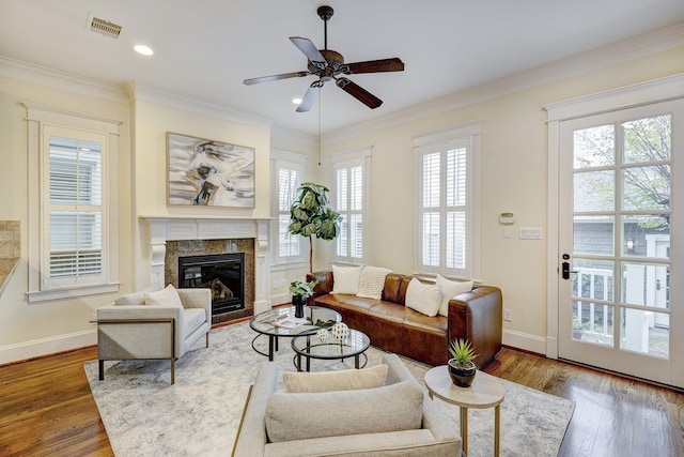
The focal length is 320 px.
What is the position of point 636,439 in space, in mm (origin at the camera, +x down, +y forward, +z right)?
(1369, 2082, 1915)

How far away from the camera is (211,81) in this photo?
364 cm

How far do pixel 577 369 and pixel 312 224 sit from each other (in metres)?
3.53

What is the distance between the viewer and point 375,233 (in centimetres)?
497

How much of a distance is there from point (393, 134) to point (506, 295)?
2.66 m

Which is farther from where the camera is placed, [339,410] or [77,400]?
[77,400]

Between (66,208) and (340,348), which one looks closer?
(340,348)

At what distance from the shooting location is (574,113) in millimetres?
3133

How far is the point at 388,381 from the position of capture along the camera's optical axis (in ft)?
5.16

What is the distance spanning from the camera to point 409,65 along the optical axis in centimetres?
327

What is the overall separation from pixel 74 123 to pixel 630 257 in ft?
18.9

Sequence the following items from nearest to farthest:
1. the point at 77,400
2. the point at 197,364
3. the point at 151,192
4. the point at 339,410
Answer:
the point at 339,410, the point at 77,400, the point at 197,364, the point at 151,192

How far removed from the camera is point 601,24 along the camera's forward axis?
8.48 ft

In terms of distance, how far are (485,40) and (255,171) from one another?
3.30 metres

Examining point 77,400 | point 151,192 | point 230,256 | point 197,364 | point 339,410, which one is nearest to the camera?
point 339,410

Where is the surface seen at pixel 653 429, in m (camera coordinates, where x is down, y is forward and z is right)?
(1.36, 2.17, 2.11)

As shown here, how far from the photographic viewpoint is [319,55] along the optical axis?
219cm

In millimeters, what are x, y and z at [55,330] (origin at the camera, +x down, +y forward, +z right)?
(1101, 3471, -3111)

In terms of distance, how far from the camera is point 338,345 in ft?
9.12

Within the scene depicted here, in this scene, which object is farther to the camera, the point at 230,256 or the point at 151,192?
the point at 230,256

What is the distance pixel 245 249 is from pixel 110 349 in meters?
2.21

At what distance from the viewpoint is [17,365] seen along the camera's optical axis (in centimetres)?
319

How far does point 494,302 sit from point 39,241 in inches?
188
